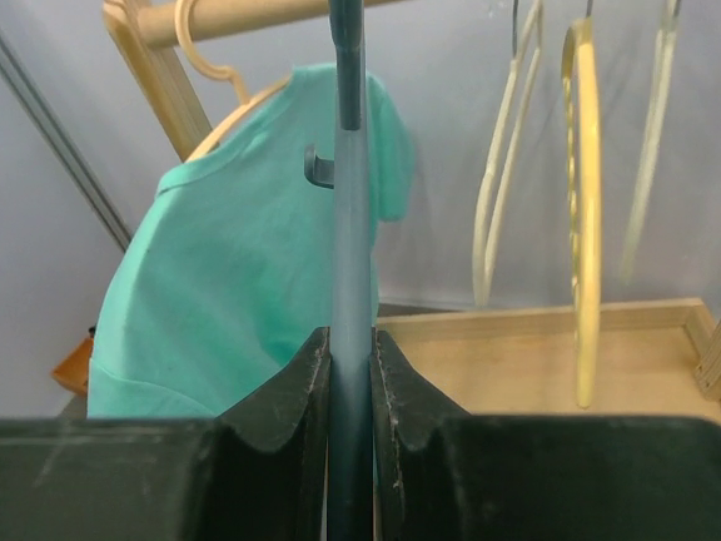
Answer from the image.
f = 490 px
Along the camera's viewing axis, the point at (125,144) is 84.6 cm out.
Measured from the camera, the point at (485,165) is 67.0 cm away.
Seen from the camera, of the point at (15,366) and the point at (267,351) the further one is the point at (15,366).
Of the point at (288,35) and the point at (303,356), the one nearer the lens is the point at (303,356).
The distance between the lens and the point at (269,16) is 33.3 cm.
